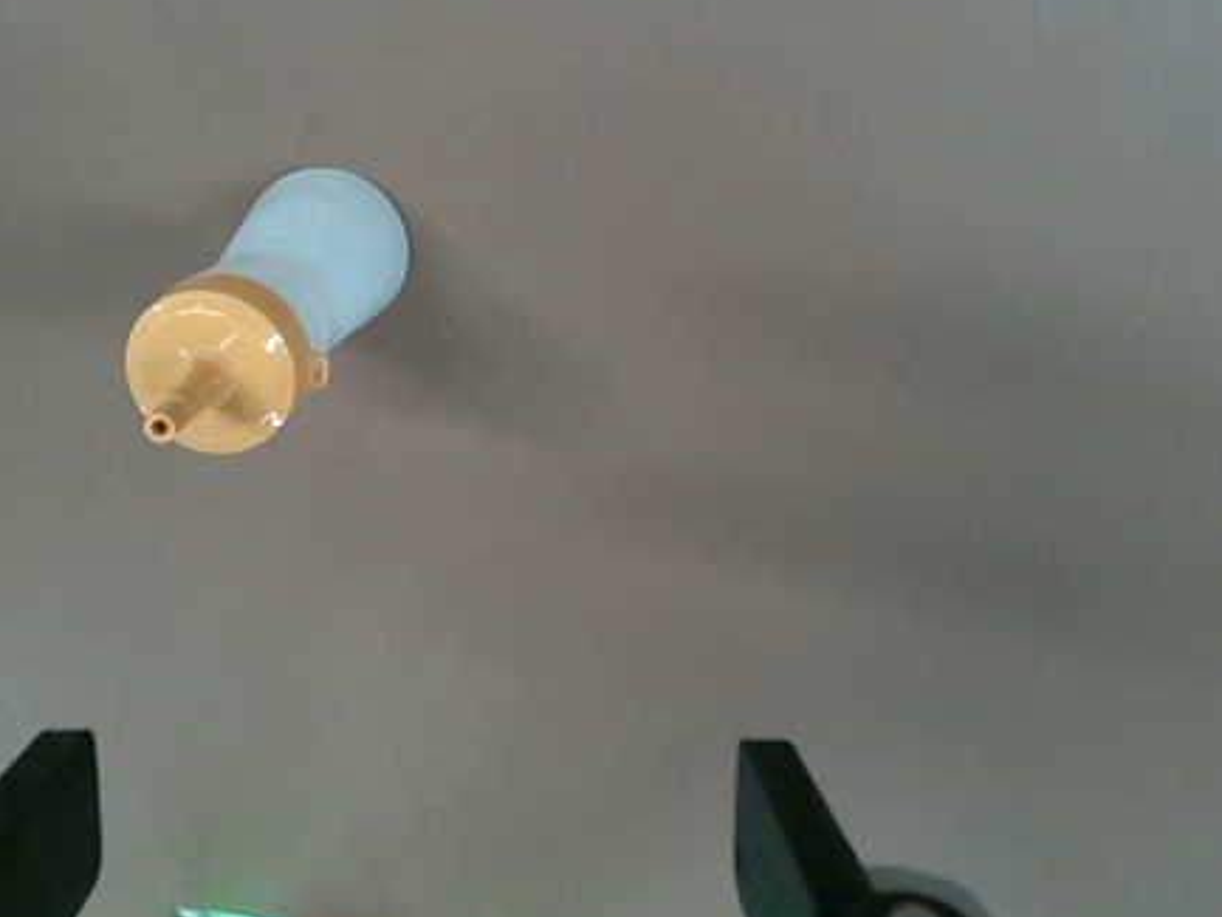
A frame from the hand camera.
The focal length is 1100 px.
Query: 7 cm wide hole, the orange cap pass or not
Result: yep
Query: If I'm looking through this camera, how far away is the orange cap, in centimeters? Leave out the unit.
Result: 32.3
